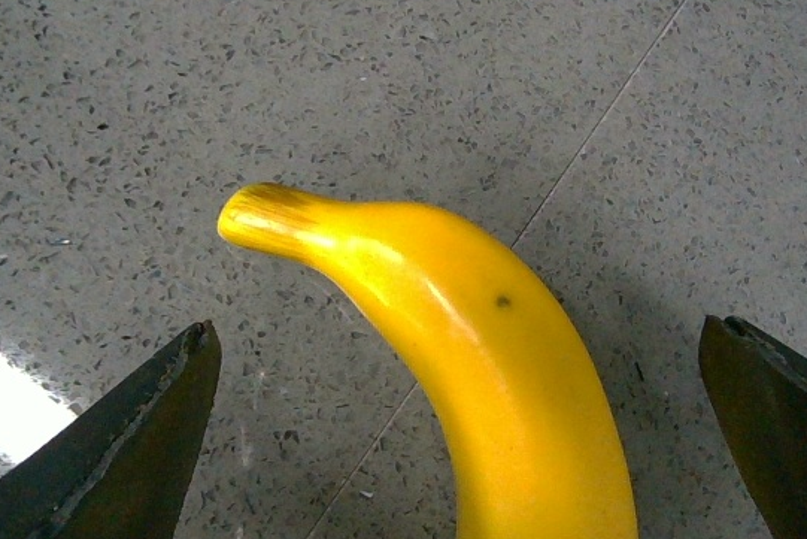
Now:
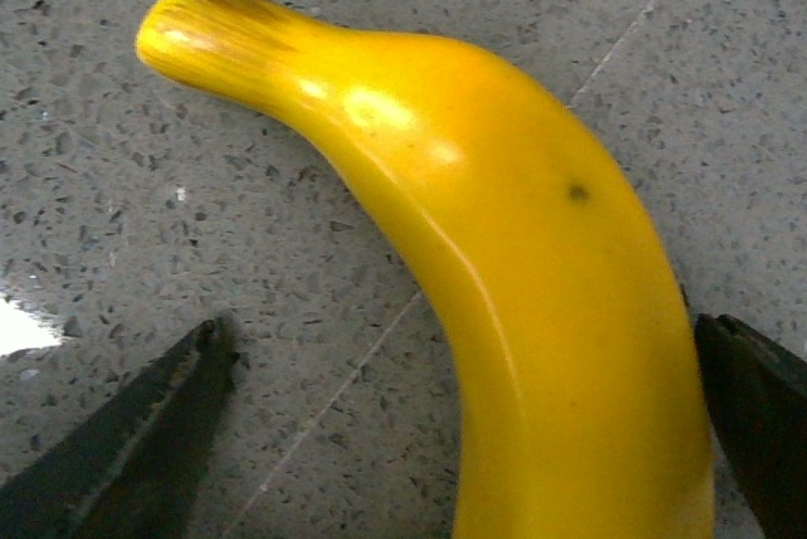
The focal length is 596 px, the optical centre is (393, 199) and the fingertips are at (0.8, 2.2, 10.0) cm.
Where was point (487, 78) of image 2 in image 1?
[438, 229]
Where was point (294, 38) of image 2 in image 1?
[314, 214]
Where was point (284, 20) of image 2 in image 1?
[308, 203]
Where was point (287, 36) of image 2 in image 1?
[310, 214]
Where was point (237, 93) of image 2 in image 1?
[281, 252]
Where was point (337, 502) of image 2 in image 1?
out of view
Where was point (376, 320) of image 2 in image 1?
[388, 402]
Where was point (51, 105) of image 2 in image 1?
[165, 267]
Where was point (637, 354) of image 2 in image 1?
[556, 411]
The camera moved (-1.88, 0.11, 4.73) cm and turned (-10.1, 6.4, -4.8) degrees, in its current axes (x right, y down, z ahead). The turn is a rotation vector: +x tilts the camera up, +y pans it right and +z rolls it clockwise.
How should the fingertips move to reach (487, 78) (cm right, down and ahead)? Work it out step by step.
Match in image 1: (438, 229)
Lens distortion: small
Corrected for the turn = (438, 229) rotated by (10.1, -6.4, 4.8) degrees = (373, 124)
Parallax in x = 373 − 487 = -114 px
Pixels from centre = 373 − 393 = -20 px
Depth = (focal length × move right − pixels from centre × move ahead) / parallax = (596 × (-1.88) − (-20) × 4.73) / (-114) = (-1120.48 − (-94.6)) / (-114) = -1025.88 / (-114) = 9.0 cm
Right of the camera = (x − centre x) × depth / focal length = (487 − 393) × 9.0 / 596 = 1.4 cm
Down from the camera = (y − centre y) × depth / focal length = (78 − 199) × 9.0 / 596 = -1.8 cm
From the fingertips = (right, down, depth) − fingertips = (1.4, -1.8, 9.0) − (0.8, 2.2, 10.0) = (0.6, -4.0, -1.0) cm
Between the fingers? no
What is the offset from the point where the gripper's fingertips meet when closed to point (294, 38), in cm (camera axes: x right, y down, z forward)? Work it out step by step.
Match in image 1: (314, 214)
Lens distortion: small
Corrected for the turn = (314, 214) rotated by (10.1, -6.4, 4.8) degrees = (247, 98)
Parallax in y = 98 − 38 = 60 px
Pixels from centre = 98 − 199 = -101 px
Depth = (focal length × move down − pixels from centre × move ahead) / parallax = (596 × 0.11 − (-101) × 4.73) / 60 = (65.56 − (-477.73)) / 60 = 543.29 / 60 = 9.1 cm
Right of the camera = (x − centre x) × depth / focal length = (294 − 393) × 9.1 / 596 = -1.5 cm
Down from the camera = (y − centre y) × depth / focal length = (38 − 199) × 9.1 / 596 = -2.5 cm
From the fingertips = (right, down, depth) − fingertips = (-1.5, -2.5, 9.1) − (0.8, 2.2, 10.0) = (-2.3, -4.7, -0.9) cm
Between the fingers? no
